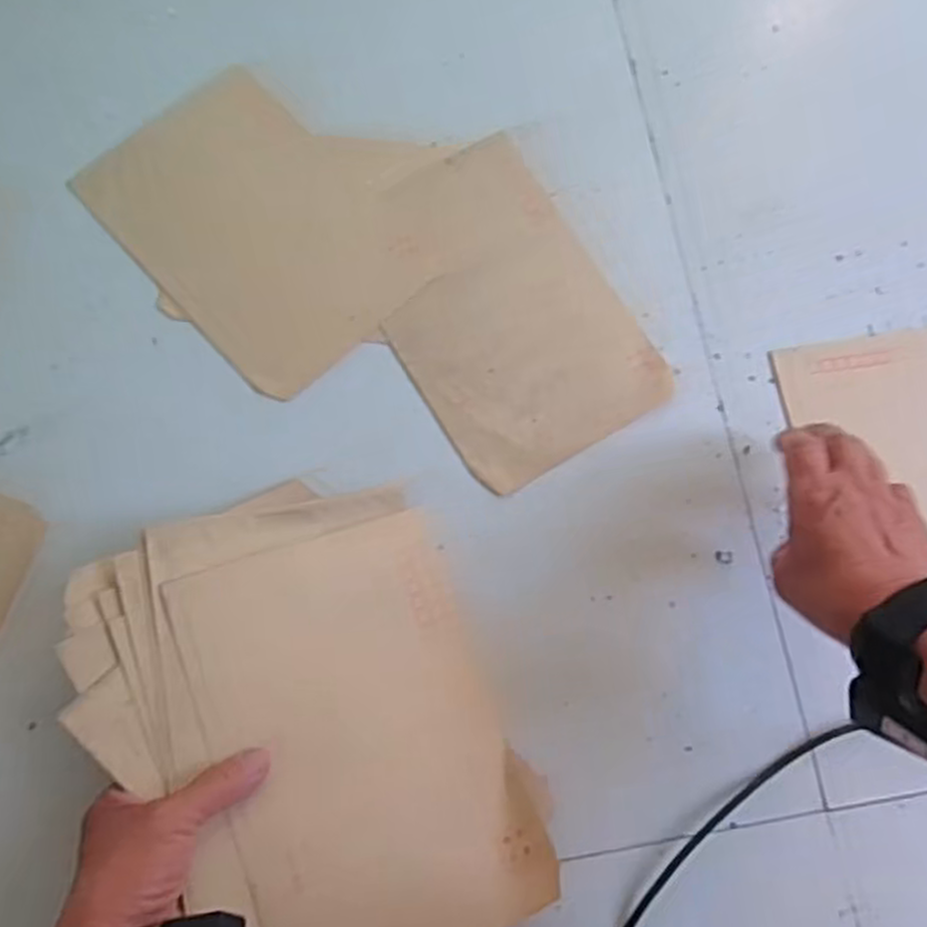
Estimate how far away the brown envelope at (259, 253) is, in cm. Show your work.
Edge pixels: (173, 105), (373, 337)
Physical span ~ 22.3 cm
Span in pixels = sqrt((373 - 173)**2 + (337 - 105)**2) = 306 px
Focal length ~ 780 px
Distance from the camera = focal length * physical span / span in pixels = 780 * 22.3 / 306 = 56.8 cm
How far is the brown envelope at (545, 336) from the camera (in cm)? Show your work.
Edge pixels: (412, 176), (589, 447)
Physical span ~ 23.1 cm
Span in pixels = sqrt((589 - 412)**2 + (447 - 176)**2) = 324 px
Distance from the camera = focal length * physical span / span in pixels = 780 * 23.1 / 324 = 55.6 cm
